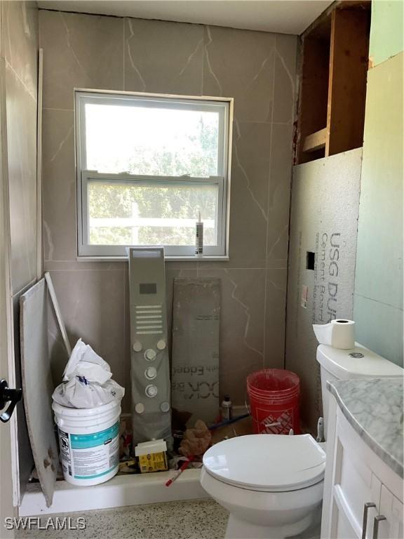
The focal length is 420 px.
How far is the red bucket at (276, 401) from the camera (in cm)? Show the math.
Opposite edges: (273, 368), (273, 434)
Real size: about 35.9 cm
Size in the image = 434 - 368 = 66 px
Distance = focal length * real size / size in the image = 420 * 35.9 / 66 = 228.5 cm
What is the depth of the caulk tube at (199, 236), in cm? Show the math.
Opposite edges: (199, 211), (198, 256)
Real size: about 27.4 cm
Size in the image = sqrt((199 - 198)^2 + (256 - 211)^2) = 45 px
Distance = focal length * real size / size in the image = 420 * 27.4 / 45 = 255.7 cm
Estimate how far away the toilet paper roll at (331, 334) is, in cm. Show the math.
Opposite edges: (314, 334), (354, 334)
Real size: about 15.6 cm
Size in the image = 354 - 314 = 40 px
Distance = focal length * real size / size in the image = 420 * 15.6 / 40 = 163.8 cm
